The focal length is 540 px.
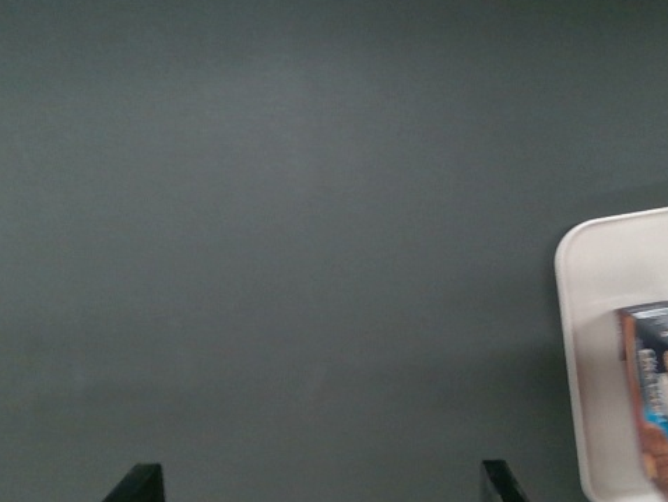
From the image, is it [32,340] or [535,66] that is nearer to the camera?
[535,66]

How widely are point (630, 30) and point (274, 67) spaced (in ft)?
0.895

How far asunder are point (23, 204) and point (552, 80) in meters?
0.454

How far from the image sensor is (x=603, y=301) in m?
0.426

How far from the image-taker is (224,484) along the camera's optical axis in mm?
496

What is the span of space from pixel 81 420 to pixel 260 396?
17.4 cm

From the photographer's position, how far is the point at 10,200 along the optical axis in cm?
48.9

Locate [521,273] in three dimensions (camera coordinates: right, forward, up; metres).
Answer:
(0.153, 0.435, -0.018)

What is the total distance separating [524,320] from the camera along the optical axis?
439mm

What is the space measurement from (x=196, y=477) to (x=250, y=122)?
1.067 feet

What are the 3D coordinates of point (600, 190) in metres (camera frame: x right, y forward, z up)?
(0.209, 0.420, 0.047)

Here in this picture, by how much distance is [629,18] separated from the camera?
40.5 centimetres

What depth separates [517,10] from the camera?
16.41 inches

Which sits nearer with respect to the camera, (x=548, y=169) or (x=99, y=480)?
(x=548, y=169)

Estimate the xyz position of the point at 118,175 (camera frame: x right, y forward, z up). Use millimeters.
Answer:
(-182, 471, 63)

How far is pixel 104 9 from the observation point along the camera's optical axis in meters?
0.458

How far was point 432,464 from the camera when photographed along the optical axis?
1.532 feet

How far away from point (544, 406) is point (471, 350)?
79 millimetres

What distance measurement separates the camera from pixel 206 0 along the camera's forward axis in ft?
1.463

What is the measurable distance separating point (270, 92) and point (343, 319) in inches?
7.65
